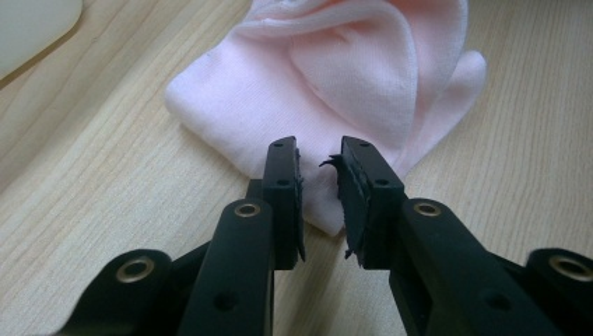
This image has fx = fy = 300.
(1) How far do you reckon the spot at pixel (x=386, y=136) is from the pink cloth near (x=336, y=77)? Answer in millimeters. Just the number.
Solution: 26
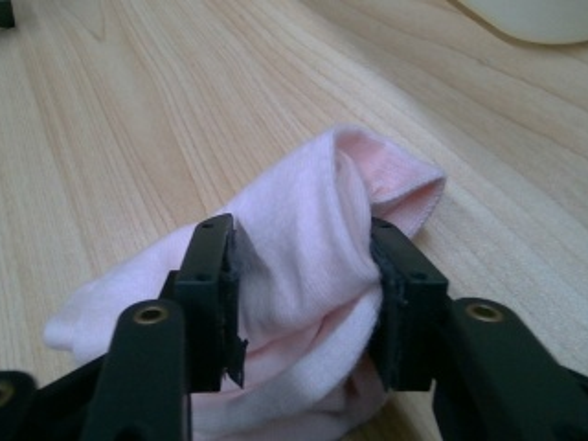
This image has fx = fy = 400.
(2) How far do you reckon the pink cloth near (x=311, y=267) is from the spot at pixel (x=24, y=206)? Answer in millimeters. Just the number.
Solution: 133
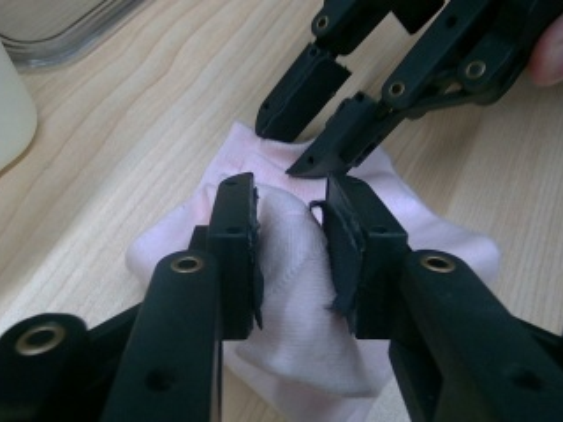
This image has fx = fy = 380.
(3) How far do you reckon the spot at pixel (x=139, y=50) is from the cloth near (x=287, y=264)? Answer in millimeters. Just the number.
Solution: 161
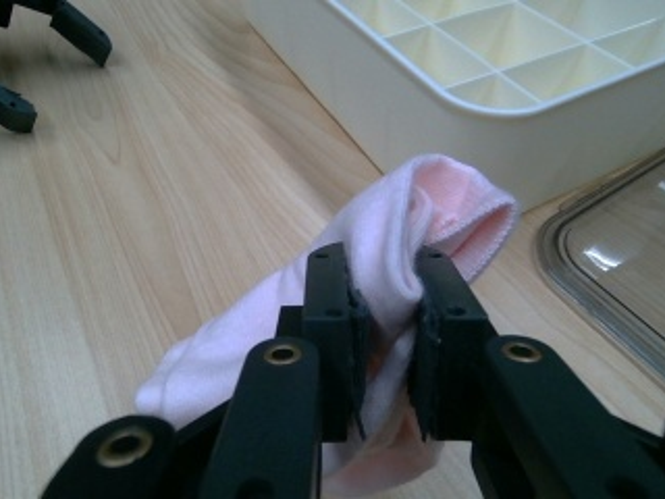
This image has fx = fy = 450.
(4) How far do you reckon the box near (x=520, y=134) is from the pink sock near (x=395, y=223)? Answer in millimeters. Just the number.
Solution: 100
